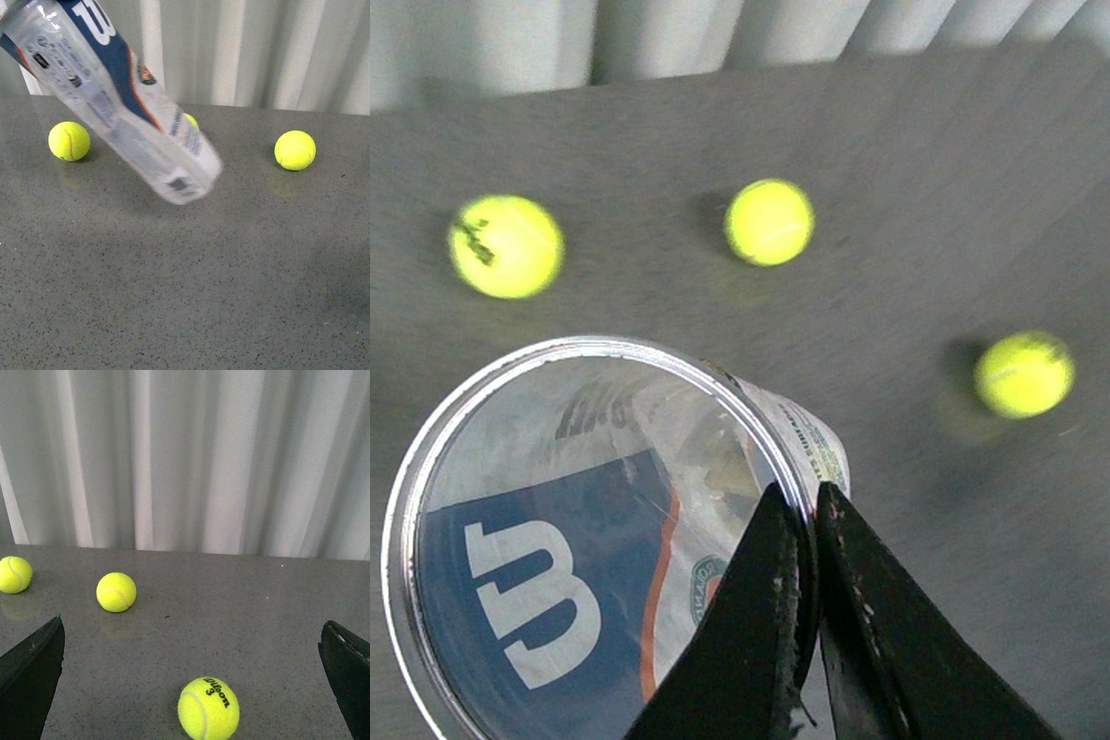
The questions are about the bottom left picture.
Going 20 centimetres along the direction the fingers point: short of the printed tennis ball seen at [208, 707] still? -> No.
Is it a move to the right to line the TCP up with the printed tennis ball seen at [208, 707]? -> Yes.
